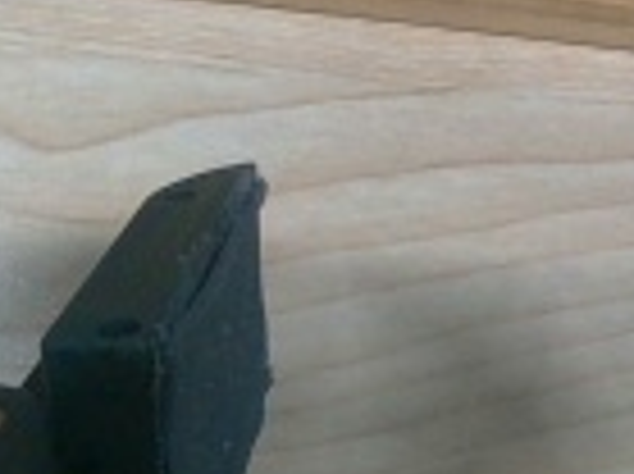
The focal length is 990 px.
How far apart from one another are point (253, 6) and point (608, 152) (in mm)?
59

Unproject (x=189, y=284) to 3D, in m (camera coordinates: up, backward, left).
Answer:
(-0.004, -0.077, 0.009)

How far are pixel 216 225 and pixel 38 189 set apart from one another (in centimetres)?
4.4

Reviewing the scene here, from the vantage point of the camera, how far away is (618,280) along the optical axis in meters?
0.138

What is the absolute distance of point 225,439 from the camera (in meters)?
0.084

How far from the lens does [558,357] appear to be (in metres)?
0.128

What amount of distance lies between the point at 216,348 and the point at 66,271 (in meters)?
0.042

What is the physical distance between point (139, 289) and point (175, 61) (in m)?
0.069

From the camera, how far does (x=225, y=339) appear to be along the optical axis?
8.3 centimetres

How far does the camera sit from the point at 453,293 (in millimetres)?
129

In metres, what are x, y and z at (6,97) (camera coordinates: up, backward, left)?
(0.017, -0.127, 0.038)

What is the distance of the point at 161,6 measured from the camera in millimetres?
143

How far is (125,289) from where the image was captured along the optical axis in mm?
76

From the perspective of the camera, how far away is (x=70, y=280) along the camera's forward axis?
11.6cm

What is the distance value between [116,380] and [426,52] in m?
0.097

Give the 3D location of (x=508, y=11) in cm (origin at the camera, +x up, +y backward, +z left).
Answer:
(3.6, -15.5, -3.1)

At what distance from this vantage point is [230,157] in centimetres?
13.2
